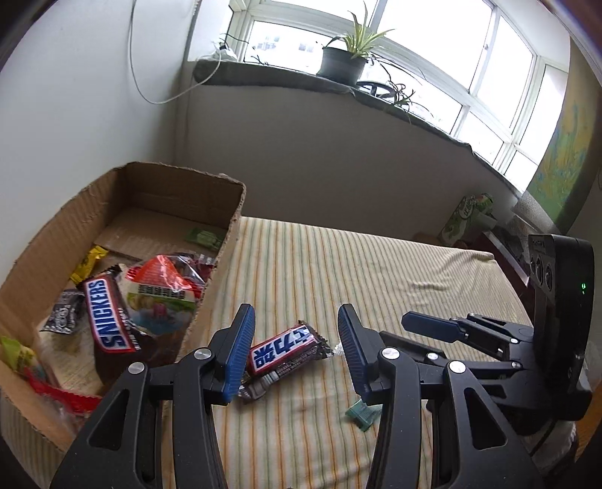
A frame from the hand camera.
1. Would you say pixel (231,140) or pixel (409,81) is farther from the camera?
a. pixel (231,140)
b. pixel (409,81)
b
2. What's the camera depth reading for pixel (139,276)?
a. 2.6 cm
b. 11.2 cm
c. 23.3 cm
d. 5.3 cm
b
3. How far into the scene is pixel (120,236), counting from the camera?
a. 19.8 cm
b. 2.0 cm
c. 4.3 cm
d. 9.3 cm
a
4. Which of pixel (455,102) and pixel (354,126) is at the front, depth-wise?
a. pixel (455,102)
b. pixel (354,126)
b
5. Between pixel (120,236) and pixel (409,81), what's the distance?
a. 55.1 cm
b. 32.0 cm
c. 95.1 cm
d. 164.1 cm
d
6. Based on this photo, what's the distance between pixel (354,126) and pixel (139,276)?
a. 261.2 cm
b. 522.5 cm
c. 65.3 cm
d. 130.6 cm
c
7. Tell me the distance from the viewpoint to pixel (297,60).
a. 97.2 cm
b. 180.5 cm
a
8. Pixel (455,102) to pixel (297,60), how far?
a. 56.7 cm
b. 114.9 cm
b
